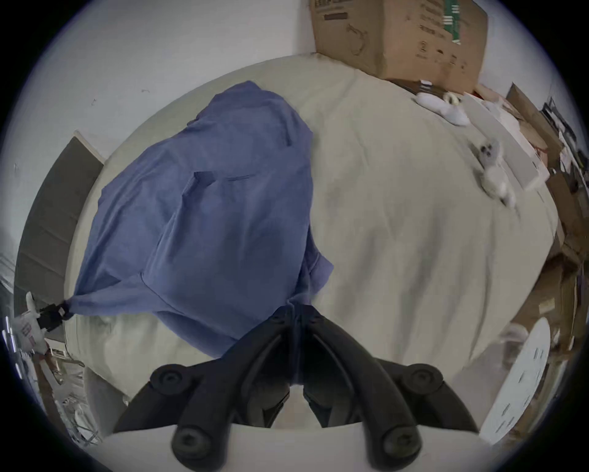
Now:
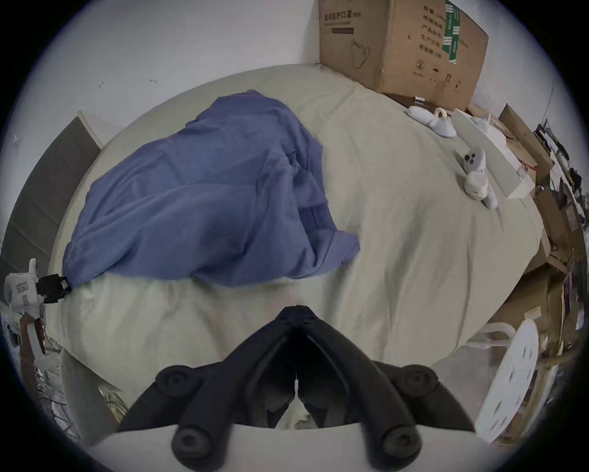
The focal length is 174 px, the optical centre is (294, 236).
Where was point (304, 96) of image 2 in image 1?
[303, 90]
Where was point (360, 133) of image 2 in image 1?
[367, 128]
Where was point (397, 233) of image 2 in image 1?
[412, 245]
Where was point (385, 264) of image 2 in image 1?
[398, 282]
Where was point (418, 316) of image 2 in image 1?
[431, 336]
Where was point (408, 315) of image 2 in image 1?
[421, 336]
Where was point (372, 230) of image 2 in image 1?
[385, 244]
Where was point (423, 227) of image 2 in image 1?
[440, 236]
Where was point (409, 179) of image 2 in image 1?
[424, 179]
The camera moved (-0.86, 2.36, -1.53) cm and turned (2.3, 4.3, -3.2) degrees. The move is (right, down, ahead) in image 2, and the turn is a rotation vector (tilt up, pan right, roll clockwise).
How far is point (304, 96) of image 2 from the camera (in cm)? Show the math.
Match in image 1: (303, 90)
Lens distortion: too large to triangulate
Depth ≈ 33.5 cm
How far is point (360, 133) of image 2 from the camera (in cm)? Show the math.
Match in image 1: (367, 128)
Lens distortion: too large to triangulate
Depth ≈ 24.8 cm
